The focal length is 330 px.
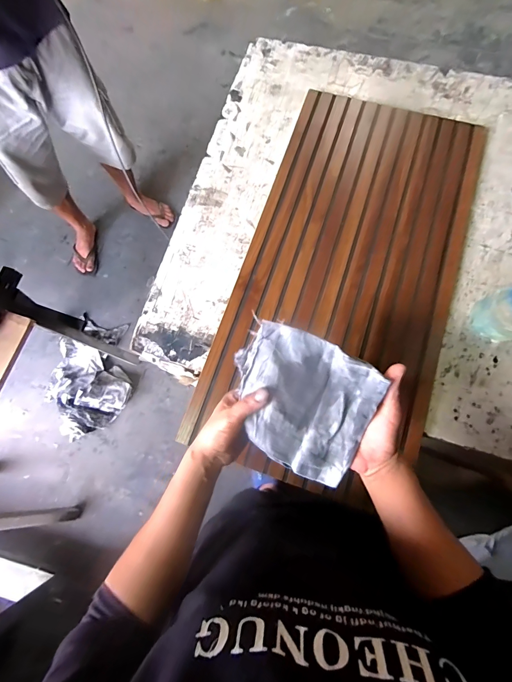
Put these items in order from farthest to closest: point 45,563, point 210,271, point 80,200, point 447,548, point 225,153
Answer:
point 80,200
point 45,563
point 225,153
point 210,271
point 447,548

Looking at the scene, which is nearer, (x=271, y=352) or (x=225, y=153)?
(x=271, y=352)

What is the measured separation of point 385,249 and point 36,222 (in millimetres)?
1742

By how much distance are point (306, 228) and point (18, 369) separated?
1.385 meters

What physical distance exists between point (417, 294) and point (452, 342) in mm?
103

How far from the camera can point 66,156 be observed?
152.2cm

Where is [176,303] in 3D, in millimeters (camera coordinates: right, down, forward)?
(-149, -71, 610)

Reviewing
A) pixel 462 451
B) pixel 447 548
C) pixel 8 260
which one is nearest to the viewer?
pixel 447 548

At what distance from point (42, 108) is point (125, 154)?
273 mm

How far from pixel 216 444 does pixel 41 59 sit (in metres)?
1.134

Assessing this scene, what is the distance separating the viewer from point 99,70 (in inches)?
69.90

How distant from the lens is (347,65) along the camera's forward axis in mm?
741

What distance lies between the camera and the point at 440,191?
2.062 ft

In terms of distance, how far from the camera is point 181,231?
0.645 metres

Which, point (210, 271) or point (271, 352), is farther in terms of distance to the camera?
point (210, 271)

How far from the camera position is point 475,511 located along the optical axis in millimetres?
1338

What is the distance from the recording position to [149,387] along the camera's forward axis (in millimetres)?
1423

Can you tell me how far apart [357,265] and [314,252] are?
81 millimetres

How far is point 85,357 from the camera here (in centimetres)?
145.8

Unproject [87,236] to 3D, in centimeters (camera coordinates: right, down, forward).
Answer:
(-81.8, -50.7, 157.6)

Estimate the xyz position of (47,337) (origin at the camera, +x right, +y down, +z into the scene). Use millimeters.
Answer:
(-928, -15, 1447)

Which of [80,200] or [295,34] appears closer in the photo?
[80,200]

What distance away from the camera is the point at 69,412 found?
4.376 ft
